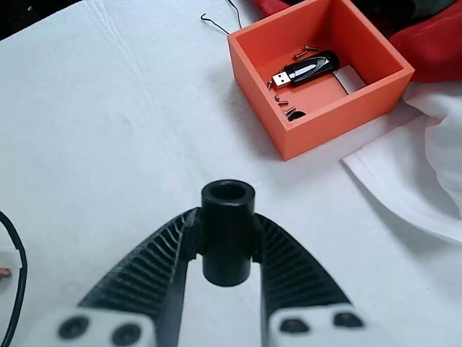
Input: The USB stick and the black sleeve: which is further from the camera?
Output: USB stick
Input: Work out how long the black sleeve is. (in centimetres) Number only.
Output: 4.5
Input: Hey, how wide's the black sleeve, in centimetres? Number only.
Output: 2.5
